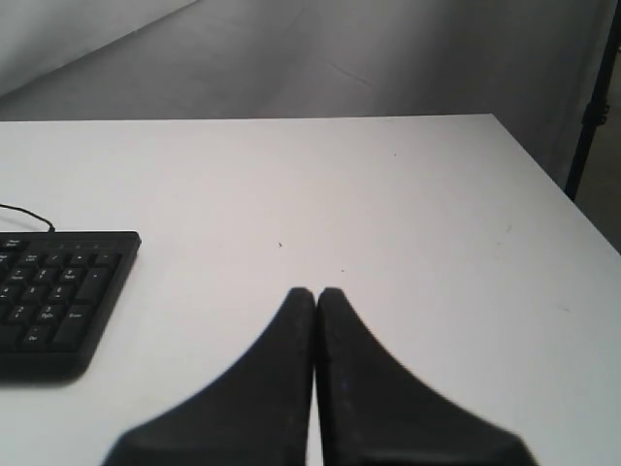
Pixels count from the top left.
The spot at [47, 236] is 2.2 cm above the table.
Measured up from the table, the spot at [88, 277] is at 2.4 cm.
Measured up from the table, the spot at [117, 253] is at 2.2 cm.
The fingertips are 16.8 cm off the table.
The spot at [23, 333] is 2.1 cm above the table.
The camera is 26.2 cm above the table.
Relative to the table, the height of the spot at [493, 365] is 0.0 cm.
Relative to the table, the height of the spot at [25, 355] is 1.6 cm.
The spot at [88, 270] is 2.1 cm above the table.
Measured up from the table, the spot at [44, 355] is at 1.6 cm.
